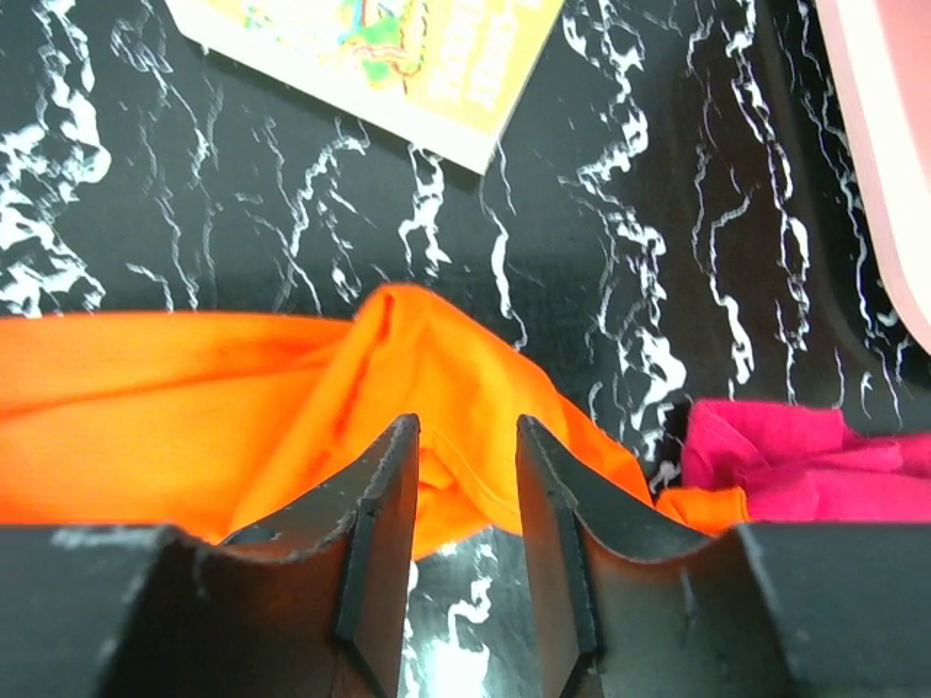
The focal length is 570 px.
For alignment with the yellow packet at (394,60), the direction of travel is left.
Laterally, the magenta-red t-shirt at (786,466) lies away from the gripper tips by 16.4 centimeters right.
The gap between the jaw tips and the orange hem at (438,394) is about 11.0 centimeters.
